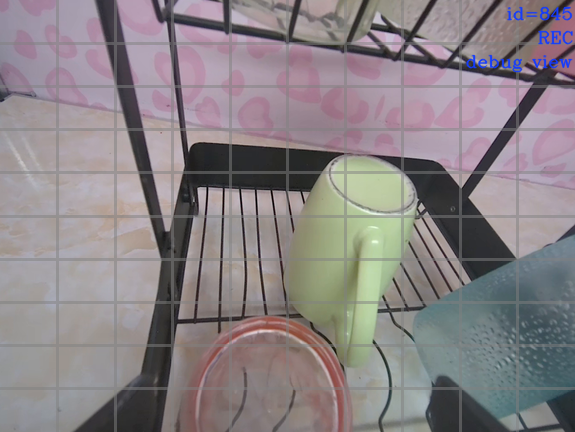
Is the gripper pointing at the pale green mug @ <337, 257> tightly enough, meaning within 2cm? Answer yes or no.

No

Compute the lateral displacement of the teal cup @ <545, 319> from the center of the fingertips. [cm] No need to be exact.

right: 14

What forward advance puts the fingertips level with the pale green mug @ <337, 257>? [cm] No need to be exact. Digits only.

9

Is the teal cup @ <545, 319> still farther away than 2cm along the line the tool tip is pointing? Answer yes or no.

Yes

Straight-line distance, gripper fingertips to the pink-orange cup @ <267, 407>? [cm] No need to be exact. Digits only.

2

